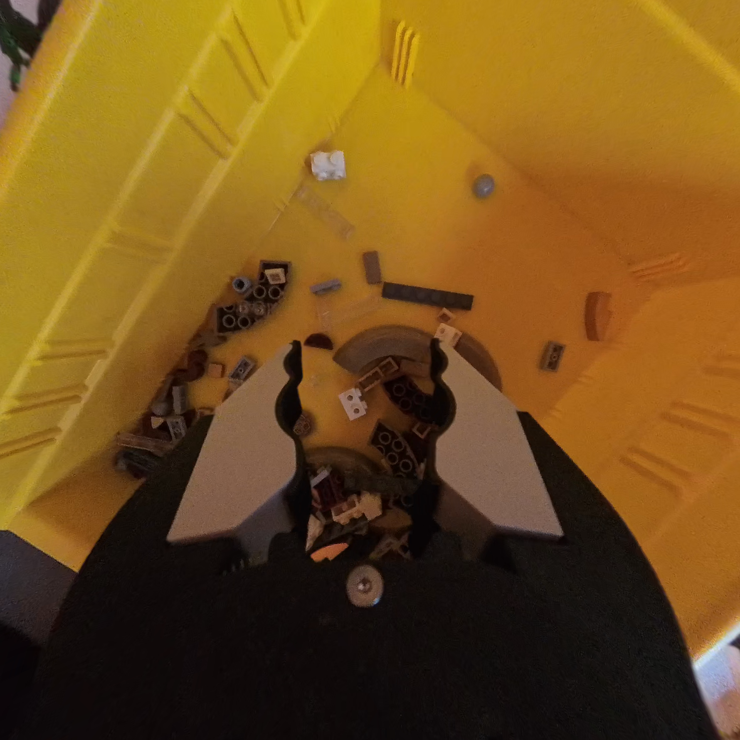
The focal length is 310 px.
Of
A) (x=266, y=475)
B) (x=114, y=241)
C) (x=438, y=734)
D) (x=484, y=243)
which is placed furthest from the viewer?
(x=484, y=243)

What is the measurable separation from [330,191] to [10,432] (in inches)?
6.57

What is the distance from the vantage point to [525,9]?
99 mm

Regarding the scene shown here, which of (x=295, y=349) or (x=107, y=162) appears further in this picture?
(x=295, y=349)

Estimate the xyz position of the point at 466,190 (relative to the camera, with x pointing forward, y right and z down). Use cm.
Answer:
(15.9, 5.0, -9.2)

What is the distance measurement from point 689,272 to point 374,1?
7.05 inches

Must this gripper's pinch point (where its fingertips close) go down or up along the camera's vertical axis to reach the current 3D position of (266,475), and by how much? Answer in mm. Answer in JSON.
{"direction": "down", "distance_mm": 38}

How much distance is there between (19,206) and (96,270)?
0.090 feet

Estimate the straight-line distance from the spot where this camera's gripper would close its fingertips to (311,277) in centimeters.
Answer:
5.0

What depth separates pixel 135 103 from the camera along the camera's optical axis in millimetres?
80

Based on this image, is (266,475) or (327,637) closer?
(327,637)

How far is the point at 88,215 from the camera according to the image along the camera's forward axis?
8.8 cm

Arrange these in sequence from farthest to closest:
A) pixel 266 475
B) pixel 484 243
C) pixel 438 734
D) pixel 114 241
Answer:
pixel 484 243 > pixel 114 241 > pixel 266 475 > pixel 438 734

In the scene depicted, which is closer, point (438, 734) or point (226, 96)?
point (438, 734)

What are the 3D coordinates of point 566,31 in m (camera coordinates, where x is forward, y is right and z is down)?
(0.097, 0.062, -0.106)

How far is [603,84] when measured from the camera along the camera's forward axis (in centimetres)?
10.3

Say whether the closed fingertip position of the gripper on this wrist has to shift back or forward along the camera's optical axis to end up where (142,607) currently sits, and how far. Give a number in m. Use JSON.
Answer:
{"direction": "back", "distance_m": 0.102}

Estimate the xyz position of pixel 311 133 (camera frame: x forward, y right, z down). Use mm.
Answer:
(143, -27, -109)

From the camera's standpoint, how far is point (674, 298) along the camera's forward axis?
0.150 metres

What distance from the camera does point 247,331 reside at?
0.174m

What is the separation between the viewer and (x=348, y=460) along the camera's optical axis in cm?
17.1

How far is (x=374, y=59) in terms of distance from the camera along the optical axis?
148mm

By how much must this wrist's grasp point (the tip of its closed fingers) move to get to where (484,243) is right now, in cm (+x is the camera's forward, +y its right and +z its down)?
(0.9, 6.2, -5.3)

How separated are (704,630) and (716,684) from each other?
192 millimetres

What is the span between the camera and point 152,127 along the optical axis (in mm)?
87

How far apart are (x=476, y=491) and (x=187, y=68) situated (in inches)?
5.25

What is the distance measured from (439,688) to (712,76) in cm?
15.6
